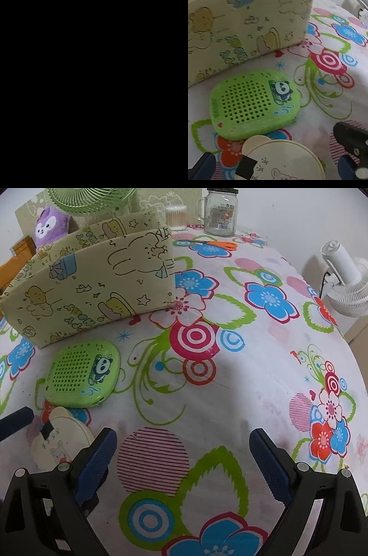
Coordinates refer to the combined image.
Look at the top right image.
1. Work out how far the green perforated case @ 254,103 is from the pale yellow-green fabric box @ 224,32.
Looks like 77 millimeters.
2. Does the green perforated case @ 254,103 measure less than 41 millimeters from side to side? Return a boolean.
false
